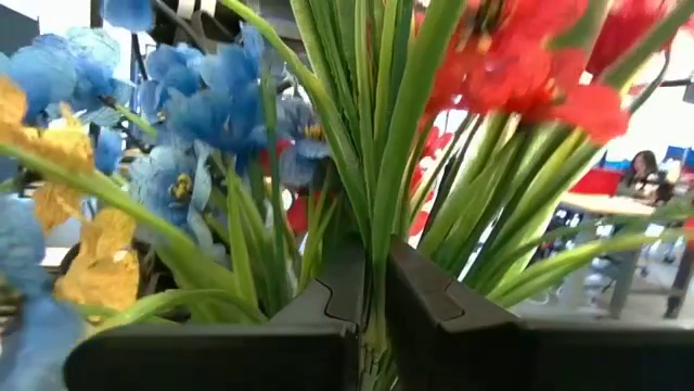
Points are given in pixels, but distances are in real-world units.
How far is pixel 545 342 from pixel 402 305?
0.045 metres

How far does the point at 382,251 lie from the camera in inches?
3.98

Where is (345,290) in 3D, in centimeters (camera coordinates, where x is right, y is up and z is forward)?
(0.0, -1.9, 6.9)

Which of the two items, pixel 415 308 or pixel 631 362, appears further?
pixel 415 308

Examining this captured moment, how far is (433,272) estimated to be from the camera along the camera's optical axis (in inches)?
3.02

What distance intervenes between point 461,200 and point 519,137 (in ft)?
0.099

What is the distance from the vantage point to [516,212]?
124 millimetres

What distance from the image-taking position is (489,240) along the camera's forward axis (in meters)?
0.124

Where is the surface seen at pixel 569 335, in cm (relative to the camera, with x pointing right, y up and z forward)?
(2.2, -1.4, 3.4)

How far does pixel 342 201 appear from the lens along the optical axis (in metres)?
0.123

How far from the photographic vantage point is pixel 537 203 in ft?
0.407

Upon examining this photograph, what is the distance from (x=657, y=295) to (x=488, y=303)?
380.7 cm

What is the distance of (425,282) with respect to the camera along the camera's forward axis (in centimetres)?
7.2

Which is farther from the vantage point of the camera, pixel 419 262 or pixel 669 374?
pixel 419 262

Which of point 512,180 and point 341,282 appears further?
point 512,180

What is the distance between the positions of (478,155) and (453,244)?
0.033 meters

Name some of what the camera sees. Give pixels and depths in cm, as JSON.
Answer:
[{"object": "green stem", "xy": [382, 234], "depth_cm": 10.4}]

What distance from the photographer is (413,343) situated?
7.1cm
